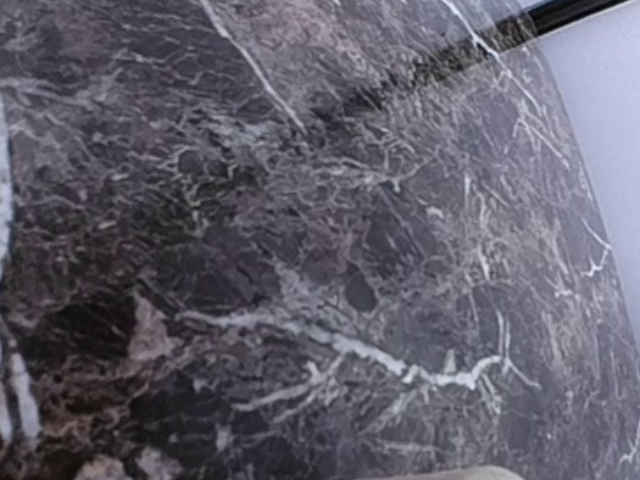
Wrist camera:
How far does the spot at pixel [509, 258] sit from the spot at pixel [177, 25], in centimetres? About 22.5 centimetres
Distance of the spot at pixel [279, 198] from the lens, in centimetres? About 17.8 centimetres
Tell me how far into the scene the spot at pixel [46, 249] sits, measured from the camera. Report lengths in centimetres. About 11.4 centimetres
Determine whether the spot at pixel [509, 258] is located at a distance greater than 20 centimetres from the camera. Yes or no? Yes
